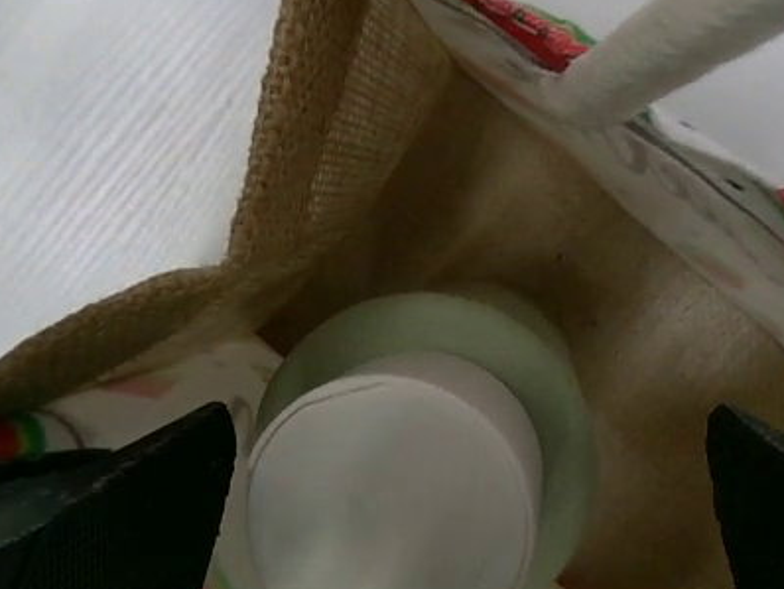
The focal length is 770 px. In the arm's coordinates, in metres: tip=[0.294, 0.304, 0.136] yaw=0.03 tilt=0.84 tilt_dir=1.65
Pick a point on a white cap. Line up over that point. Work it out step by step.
White cap: at (396, 481)
Going straight down, the gripper lands at: (467, 414)
Offset right in the image: about -0.009 m
Offset up in the image: about -0.006 m
Image right, in the arm's axes = (cos(yaw), sin(yaw)) = (cos(0.03), sin(0.03)) = (1.000, 0.030)
Image up, in the arm's axes = (-sin(yaw), cos(yaw)) = (-0.030, 1.000)
Move = offset right * image right + offset up * image up = -0.009 * (1.000, 0.030) + (-0.006) * (-0.030, 1.000) = (-0.009, -0.006) m
Goal = tip + move = (0.294, 0.304) + (-0.009, -0.006) = (0.285, 0.298) m
Distance to move = sqrt((-0.009)^2 + (-0.006)^2) = 0.011 m
Lined up before moving (within 0.02 m)? 0.011 < 0.02, so yes
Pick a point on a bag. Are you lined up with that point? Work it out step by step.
Bag: at (450, 136)
Going straight down, the gripper lands at: (467, 414)
Offset right in the image: about -0.015 m
Offset up in the image: about 0.075 m
Image right, in the arm's axes = (cos(yaw), sin(yaw)) = (cos(0.03), sin(0.03)) = (1.000, 0.030)
Image up, in the arm's axes = (-sin(yaw), cos(yaw)) = (-0.030, 1.000)
Move = offset right * image right + offset up * image up = -0.015 * (1.000, 0.030) + 0.075 * (-0.030, 1.000) = (-0.017, 0.075) m
Goal = tip + move = (0.294, 0.304) + (-0.017, 0.075) = (0.277, 0.379) m
Distance to move = sqrt((-0.017)^2 + 0.075^2) = 0.077 m
Lined up (within 0.02 m)? 0.077 >= 0.02, so no
